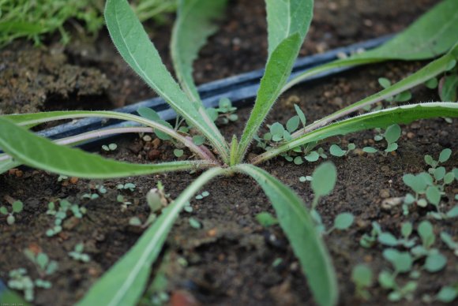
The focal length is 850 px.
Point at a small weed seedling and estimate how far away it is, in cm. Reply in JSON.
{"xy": [26, 283], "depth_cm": 51.9}
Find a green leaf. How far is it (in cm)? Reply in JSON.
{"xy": [269, 88], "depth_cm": 59.5}
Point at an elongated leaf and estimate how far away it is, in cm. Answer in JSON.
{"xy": [103, 113], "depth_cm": 61.2}
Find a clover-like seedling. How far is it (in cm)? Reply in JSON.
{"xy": [323, 181], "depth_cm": 52.9}
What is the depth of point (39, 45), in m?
0.72
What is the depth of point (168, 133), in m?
0.62
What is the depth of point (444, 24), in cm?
72.1
